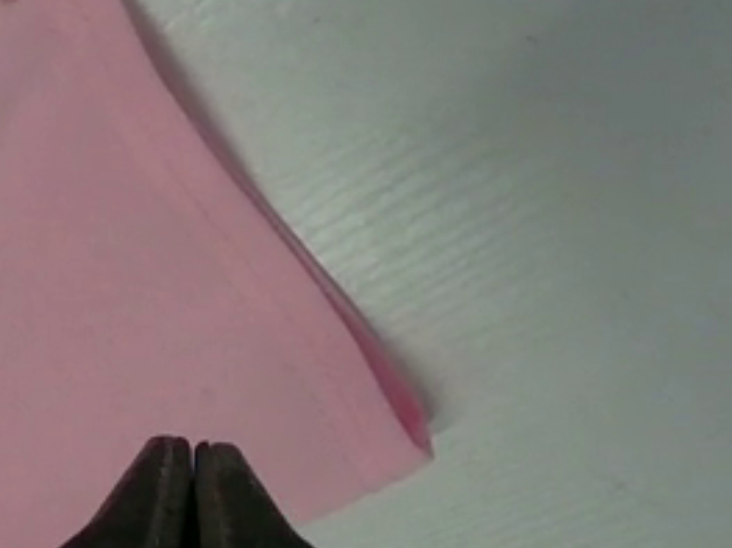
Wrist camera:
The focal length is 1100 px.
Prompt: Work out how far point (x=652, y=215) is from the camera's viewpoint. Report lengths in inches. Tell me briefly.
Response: It's 9.3 inches away.

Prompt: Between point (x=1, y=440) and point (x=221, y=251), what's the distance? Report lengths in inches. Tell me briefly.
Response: The distance is about 3.1 inches.

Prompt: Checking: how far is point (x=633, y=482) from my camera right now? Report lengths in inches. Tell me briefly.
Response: Around 10.4 inches.

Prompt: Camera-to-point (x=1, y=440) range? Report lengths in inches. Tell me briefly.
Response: It's roughly 10.3 inches from the lens.

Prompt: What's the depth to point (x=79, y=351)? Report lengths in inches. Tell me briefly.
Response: That's 9.9 inches.

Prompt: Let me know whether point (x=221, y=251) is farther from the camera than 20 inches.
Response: No.

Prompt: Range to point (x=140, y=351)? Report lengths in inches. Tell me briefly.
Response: 9.9 inches or so.

